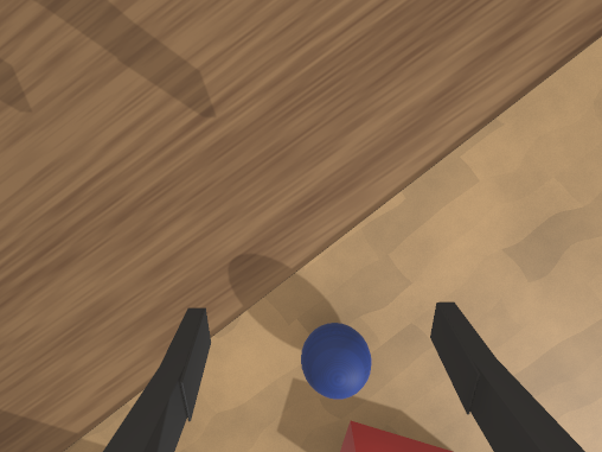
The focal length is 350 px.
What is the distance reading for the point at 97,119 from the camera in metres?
0.211

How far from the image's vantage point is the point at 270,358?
9.04 inches

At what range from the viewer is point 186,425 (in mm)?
238

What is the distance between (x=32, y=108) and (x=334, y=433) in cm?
27.8

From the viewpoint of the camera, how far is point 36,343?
0.766 ft

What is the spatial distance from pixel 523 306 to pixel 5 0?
36.3 cm

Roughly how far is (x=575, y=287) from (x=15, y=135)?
0.354 meters

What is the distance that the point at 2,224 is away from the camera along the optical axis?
0.729ft

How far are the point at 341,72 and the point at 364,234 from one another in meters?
0.097

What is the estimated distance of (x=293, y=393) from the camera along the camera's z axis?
0.764 feet

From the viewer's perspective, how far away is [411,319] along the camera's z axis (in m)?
0.224

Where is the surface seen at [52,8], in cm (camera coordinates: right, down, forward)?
(-14.9, -13.0, 20.2)

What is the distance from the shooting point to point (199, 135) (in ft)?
0.694

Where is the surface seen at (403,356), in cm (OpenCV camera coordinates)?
(6.4, 8.1, 22.8)
